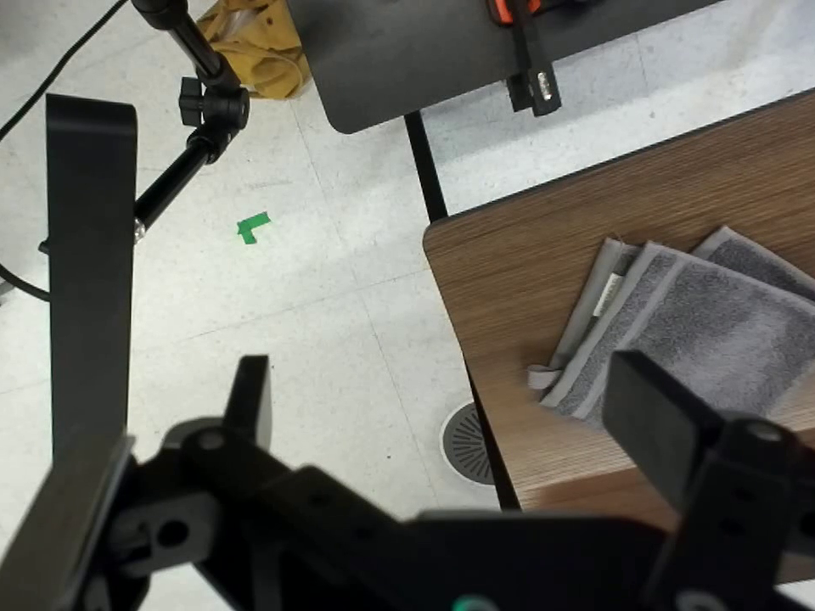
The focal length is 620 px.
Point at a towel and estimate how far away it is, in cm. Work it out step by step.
Location: (733, 333)
Endpoints: (614, 299), (775, 405)
Apparent span = sqrt((775 - 614)^2 + (405 - 299)^2) = 193 px
Physical span ≈ 17.2 cm
Distance from the camera = focal length * physical span / apparent span = 620 * 17.2 / 193 = 55.3 cm
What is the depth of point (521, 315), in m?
0.563
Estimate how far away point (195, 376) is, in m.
1.552
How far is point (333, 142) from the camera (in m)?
1.281
